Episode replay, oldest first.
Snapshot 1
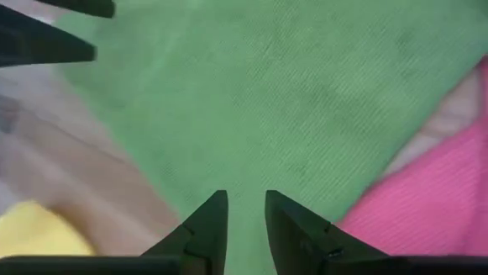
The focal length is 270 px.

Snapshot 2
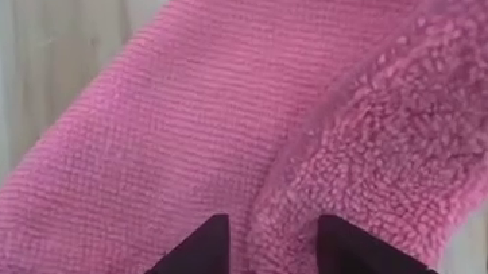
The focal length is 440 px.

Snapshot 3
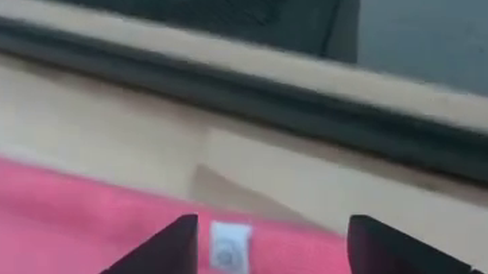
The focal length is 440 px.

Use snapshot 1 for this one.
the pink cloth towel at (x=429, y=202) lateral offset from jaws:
right 3.2 inches
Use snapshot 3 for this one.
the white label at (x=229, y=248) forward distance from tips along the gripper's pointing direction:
3.6 inches
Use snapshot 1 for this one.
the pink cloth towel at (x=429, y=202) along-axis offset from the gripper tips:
0.3 inches
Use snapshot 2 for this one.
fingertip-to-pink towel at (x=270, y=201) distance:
0.3 inches
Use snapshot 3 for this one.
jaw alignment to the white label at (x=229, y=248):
left 0.5 inches, down 2.5 inches
